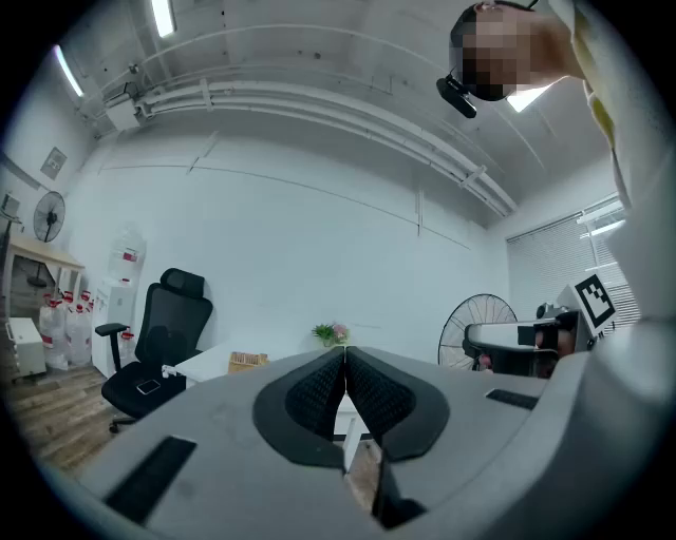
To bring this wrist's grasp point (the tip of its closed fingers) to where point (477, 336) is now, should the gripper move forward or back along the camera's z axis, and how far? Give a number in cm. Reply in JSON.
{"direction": "forward", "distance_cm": 2.7}

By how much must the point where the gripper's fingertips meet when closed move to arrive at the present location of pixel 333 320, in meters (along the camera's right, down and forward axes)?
(-0.058, 0.328, 1.045)

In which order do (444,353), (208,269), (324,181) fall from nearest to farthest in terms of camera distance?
1. (444,353)
2. (208,269)
3. (324,181)

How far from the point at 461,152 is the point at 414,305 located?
1.680 metres

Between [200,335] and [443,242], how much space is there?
234.3cm

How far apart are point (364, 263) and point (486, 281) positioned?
5.900 ft

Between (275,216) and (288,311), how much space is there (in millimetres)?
752

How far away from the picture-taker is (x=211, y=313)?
94.7 cm

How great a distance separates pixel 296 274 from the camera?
1158 millimetres

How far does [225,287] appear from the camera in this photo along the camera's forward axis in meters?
1.010

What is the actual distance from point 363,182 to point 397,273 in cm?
95.2

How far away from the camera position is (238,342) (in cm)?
95.9

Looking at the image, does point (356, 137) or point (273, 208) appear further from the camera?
point (356, 137)

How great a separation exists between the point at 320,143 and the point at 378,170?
699 mm

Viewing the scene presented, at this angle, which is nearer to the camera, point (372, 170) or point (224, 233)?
point (224, 233)

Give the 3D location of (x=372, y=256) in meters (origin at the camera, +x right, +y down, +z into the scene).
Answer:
(0.274, -0.104, 1.332)

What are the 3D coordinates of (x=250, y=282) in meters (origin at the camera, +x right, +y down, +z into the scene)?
(-0.646, 0.095, 1.066)

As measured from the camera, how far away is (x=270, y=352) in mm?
1003

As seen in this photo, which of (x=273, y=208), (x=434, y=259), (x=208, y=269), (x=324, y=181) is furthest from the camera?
(x=434, y=259)

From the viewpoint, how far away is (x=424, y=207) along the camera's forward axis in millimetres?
1616

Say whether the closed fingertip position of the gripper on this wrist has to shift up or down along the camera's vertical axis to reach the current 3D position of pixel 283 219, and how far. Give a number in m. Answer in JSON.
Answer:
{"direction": "up", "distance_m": 0.449}

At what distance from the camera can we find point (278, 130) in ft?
4.517

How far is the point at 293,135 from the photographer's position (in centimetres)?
140.5

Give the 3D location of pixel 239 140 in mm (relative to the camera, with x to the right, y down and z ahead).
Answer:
(-1061, -1356, 1241)

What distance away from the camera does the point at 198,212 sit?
1.036 meters

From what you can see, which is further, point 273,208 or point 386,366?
point 273,208

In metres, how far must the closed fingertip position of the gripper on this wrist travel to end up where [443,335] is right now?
1.047
